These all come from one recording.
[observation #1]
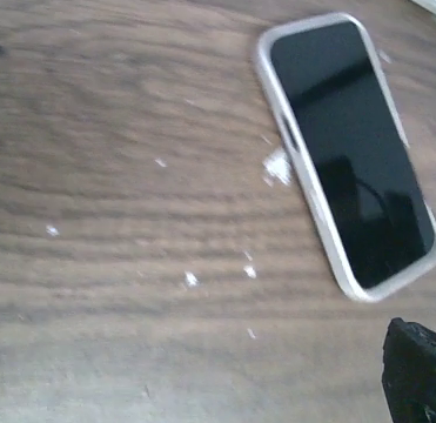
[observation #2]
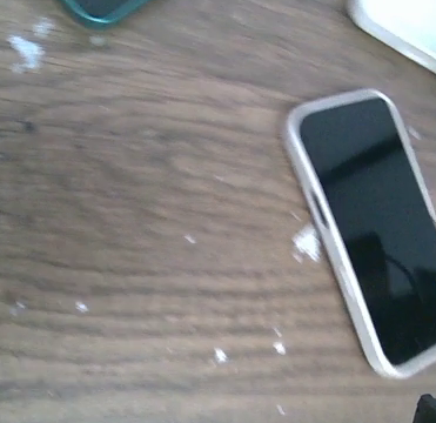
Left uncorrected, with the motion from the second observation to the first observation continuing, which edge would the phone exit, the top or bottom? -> Top
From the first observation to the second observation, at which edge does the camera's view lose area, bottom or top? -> Bottom
